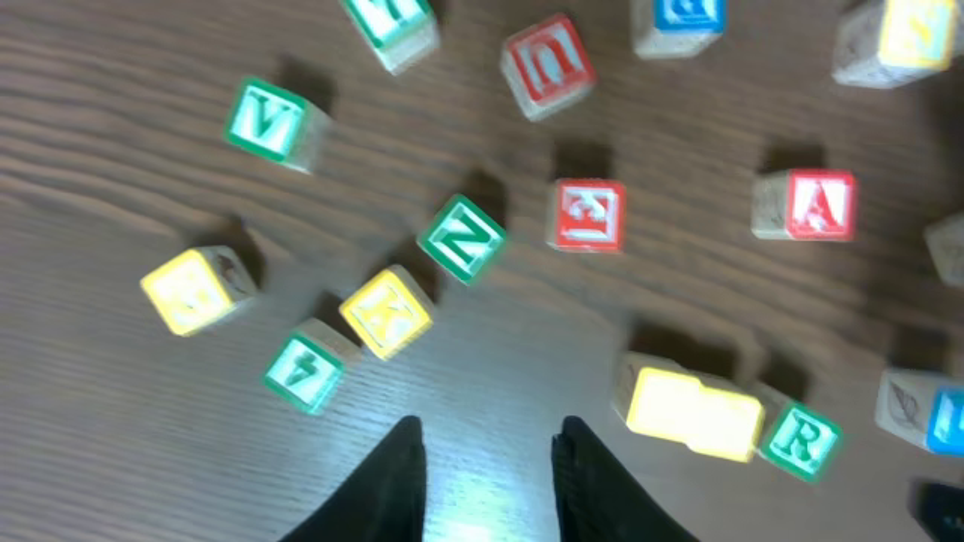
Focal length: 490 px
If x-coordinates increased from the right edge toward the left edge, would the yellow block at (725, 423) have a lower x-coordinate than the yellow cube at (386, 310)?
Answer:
yes
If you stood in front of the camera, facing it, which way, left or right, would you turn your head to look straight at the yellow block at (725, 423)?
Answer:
left
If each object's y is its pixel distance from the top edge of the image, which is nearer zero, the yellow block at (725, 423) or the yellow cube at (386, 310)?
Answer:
the yellow cube
